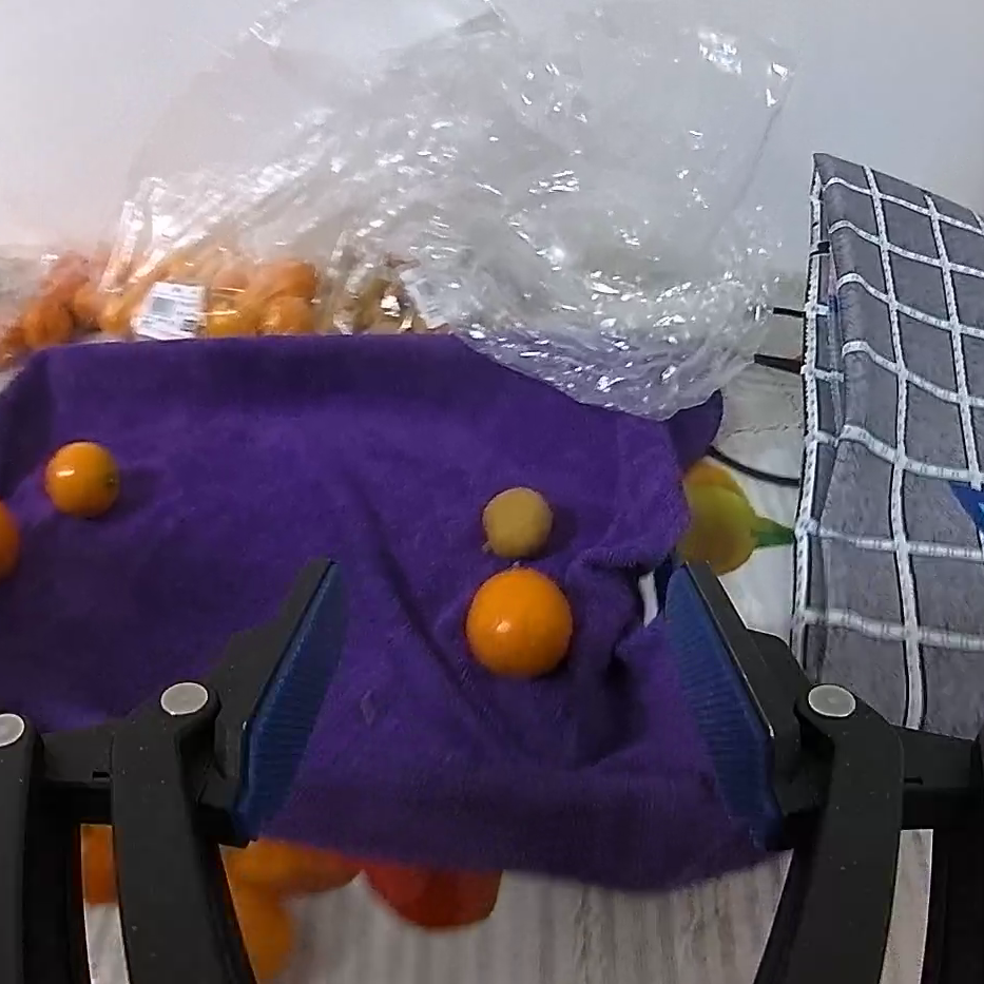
**Question:** In this image, is the small round orange fruit at x=521, y=613 narrower than 5 centimetres? Answer yes or no.
**Answer:** Yes.

**Question:** I'm wondering how far the purple towel at x=263, y=456 is from the small round orange fruit at x=521, y=613. Reply in plain English.
**Answer:** 15.7 centimetres

**Question:** Which is the more distant of the small round orange fruit at x=521, y=613 and the purple towel at x=263, y=456? Reply in plain English.
**Answer:** The purple towel, it's more distant.

